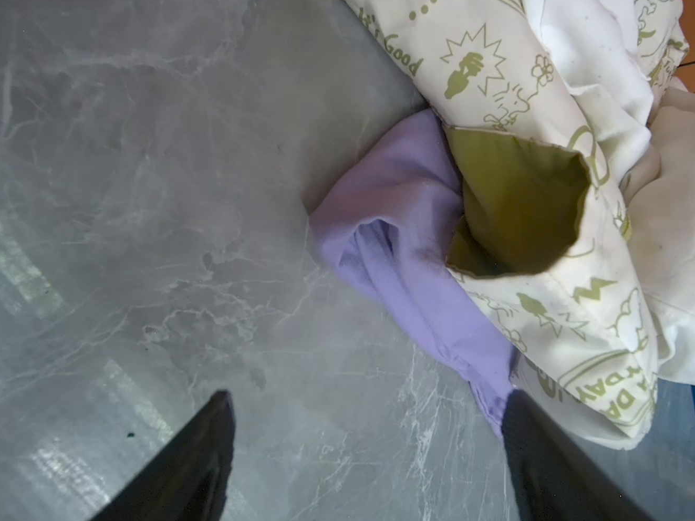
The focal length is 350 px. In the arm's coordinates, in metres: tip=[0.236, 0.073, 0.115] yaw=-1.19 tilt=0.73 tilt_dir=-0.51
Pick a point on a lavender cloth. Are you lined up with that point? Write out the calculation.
Lavender cloth: at (386, 217)
Going straight down, the gripper lands at: (251, 310)
Error right in the picture ≈ 0.043 m
Error up in the picture ≈ 0.046 m
Picture right, in the arm's axes = (cos(yaw), sin(yaw)) = (cos(-1.19), sin(-1.19)) = (0.372, -0.928)
Picture up, in the arm's axes = (-sin(yaw), cos(yaw)) = (0.928, 0.372)
Move = error right × picture right + error up × picture up = 0.043 × (0.372, -0.928) + 0.046 × (0.928, 0.372) = (0.059, -0.023) m
New position = tip + move = (0.236, 0.073) + (0.059, -0.023) = (0.295, 0.050) m
Length of the move = √(0.059² + (-0.023)²) = 0.063 m
Lined up (within 0.02 m)? 0.063 ≥ 0.02, so no
